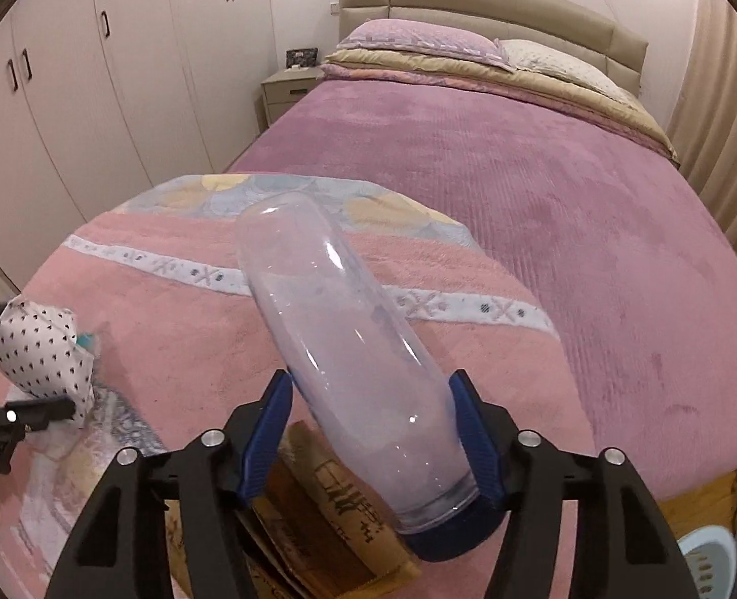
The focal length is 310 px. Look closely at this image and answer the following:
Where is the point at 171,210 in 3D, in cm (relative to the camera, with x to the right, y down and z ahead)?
(-17.7, -8.0, 23.3)

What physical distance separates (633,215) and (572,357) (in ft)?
1.65

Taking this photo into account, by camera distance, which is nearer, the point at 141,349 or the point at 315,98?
the point at 141,349

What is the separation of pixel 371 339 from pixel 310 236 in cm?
6.0

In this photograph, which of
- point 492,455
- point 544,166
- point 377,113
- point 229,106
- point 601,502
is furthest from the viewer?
point 229,106

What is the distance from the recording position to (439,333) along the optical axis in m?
0.15

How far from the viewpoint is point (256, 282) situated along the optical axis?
139 mm

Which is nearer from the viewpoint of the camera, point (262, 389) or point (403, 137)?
point (262, 389)

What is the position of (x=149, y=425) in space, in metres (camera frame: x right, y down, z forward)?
(-0.120, 0.068, 0.130)

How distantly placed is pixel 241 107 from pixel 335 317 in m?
1.91

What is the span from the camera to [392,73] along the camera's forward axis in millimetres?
996

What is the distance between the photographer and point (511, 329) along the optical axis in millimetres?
151

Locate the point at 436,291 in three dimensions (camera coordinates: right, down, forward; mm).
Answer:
(37, -5, 166)

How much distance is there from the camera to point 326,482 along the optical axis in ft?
0.33

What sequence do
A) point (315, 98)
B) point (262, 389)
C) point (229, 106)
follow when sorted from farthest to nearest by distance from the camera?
point (229, 106), point (315, 98), point (262, 389)

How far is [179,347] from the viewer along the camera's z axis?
0.510 ft

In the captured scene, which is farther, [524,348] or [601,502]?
[524,348]

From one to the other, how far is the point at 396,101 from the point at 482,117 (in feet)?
0.92

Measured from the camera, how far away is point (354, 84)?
3.260 feet

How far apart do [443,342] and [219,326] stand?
4.77 inches

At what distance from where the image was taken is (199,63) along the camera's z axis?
1011 millimetres

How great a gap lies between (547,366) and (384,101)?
38.97 inches

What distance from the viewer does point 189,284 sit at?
17.9cm
